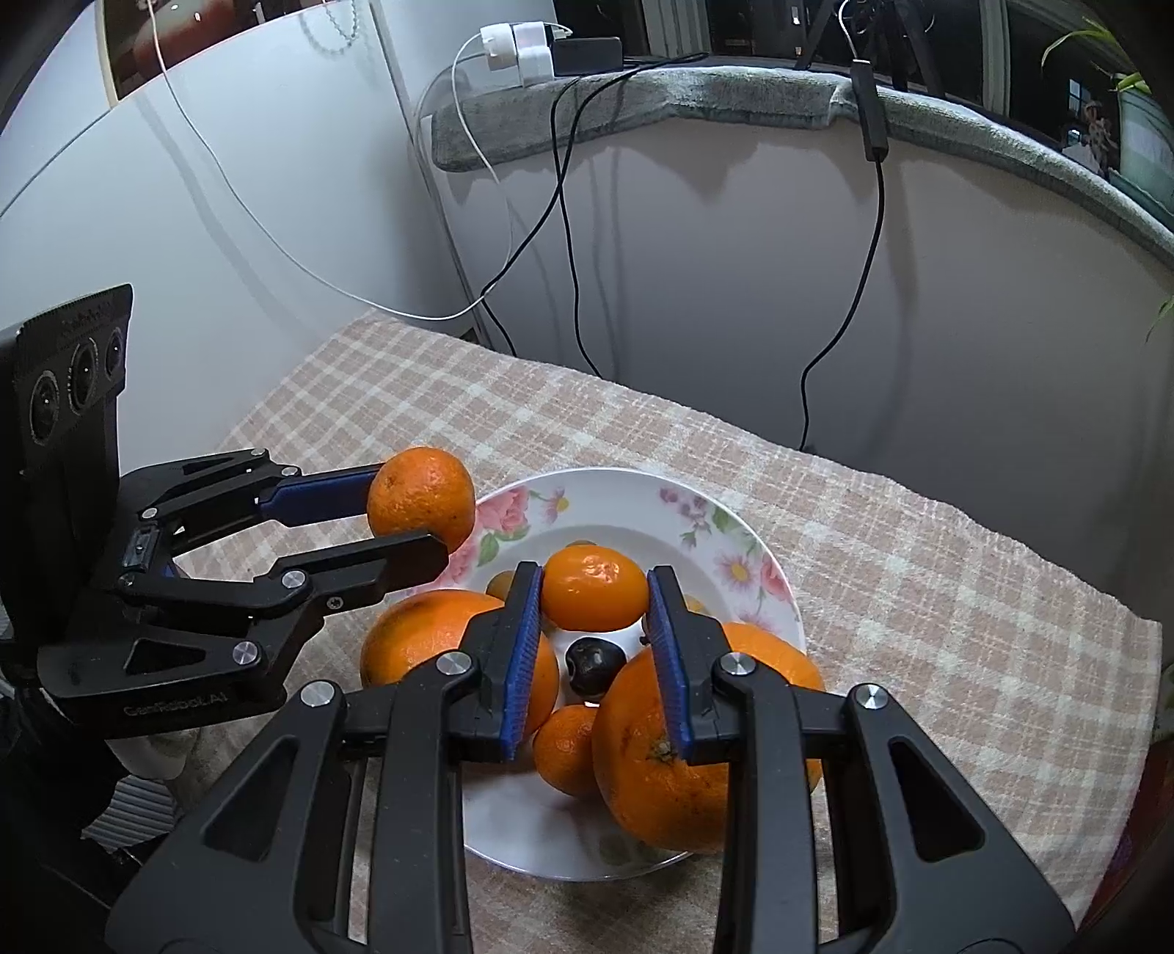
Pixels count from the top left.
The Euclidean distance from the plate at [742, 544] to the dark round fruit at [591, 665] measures eight centimetres.
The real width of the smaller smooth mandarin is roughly three centimetres.
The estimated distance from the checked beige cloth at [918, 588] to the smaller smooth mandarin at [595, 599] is eighteen centimetres.
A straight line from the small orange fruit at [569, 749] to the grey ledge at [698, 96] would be thirty-seven centimetres long.
